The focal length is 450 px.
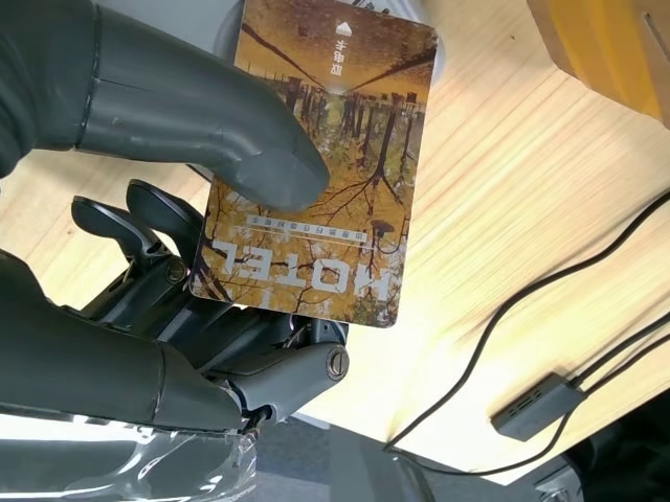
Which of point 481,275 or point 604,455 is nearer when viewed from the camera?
point 481,275

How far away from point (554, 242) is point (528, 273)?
2.3 centimetres

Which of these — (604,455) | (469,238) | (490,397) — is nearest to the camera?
(469,238)

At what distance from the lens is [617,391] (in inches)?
15.57

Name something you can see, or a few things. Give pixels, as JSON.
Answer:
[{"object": "card", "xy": [320, 157]}]

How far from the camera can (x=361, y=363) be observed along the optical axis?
27.4cm

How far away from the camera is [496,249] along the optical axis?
0.25 meters

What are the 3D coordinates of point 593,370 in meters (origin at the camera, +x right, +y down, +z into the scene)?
(0.202, 0.094, 0.363)

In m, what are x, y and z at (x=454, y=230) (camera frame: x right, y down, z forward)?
(0.060, -0.010, 0.230)

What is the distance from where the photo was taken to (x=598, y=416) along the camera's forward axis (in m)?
0.42

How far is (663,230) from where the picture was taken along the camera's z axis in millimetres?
279

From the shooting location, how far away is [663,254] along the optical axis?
29.3 cm

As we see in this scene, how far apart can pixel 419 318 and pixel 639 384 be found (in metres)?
0.26

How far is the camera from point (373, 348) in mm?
269

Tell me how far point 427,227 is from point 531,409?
0.22m

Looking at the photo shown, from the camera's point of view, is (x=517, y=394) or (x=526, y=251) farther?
(x=517, y=394)

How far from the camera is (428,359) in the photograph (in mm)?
291

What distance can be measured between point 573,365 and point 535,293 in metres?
0.11
